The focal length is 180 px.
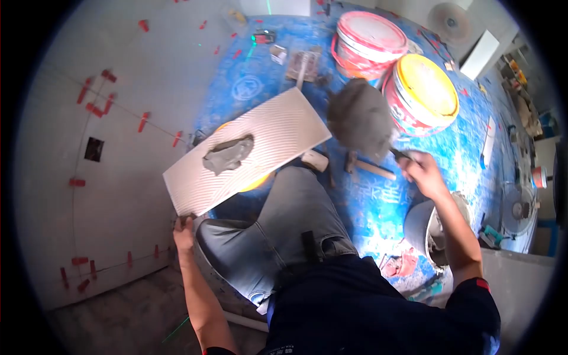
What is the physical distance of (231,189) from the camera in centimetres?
54.6

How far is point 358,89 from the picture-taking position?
263 millimetres

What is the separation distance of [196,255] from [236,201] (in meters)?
0.347

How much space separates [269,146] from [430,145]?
2.835ft

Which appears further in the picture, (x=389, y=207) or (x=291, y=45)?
(x=291, y=45)

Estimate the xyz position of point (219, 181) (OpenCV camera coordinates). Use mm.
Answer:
(-225, -2, 549)

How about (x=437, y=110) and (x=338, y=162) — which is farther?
(x=338, y=162)

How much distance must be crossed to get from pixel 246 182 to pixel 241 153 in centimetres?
9.5

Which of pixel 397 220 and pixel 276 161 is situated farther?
pixel 397 220

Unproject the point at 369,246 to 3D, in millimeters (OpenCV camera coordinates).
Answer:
(361, 292, 739)

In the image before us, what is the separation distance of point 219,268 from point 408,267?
2.756 ft

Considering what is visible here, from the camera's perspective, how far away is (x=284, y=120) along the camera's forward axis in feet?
1.812

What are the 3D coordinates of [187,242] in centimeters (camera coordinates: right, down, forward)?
(-29.8, 17.4, 44.7)

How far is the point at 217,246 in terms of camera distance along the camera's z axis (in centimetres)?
50.0

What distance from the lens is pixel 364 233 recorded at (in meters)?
0.743

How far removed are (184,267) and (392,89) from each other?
940mm

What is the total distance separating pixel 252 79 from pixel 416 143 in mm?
936

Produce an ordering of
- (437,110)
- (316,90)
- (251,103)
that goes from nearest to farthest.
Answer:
1. (437,110)
2. (316,90)
3. (251,103)

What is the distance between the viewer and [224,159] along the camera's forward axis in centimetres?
49.9

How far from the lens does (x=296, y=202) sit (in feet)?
1.823

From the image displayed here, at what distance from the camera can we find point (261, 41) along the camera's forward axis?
817 millimetres

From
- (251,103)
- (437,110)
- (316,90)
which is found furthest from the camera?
(251,103)

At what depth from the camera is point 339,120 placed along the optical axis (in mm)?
296
